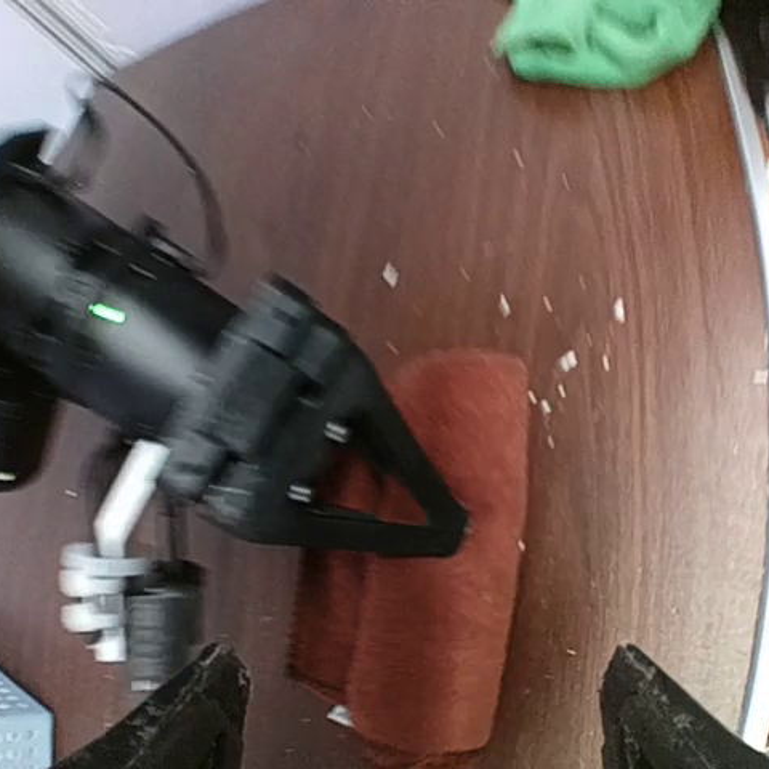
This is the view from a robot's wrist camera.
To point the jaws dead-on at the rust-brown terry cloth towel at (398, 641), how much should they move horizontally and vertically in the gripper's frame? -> Go 0.3 inches to the left and 2.5 inches down.
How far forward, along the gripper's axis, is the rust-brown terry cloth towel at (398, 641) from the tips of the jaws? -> 2.5 inches in the pointing direction.
